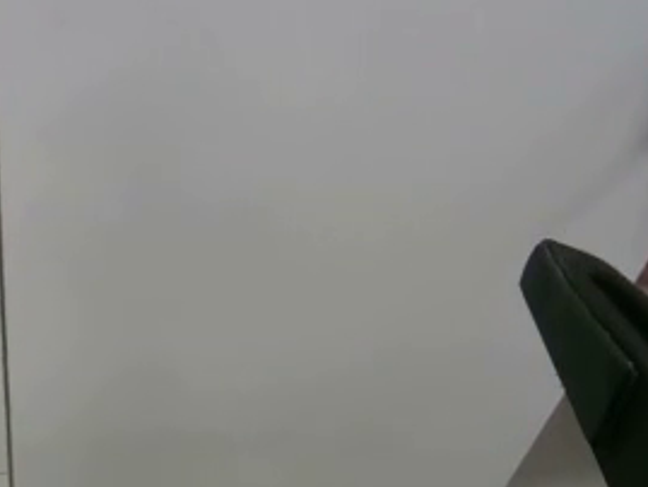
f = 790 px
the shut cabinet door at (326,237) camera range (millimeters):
439
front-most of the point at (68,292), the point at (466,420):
point at (68,292)
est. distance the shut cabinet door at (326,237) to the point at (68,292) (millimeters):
143
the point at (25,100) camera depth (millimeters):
339
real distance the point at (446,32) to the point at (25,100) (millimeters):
194
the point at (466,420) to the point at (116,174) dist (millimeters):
326
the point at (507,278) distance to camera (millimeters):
501
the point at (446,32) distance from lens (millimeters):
389
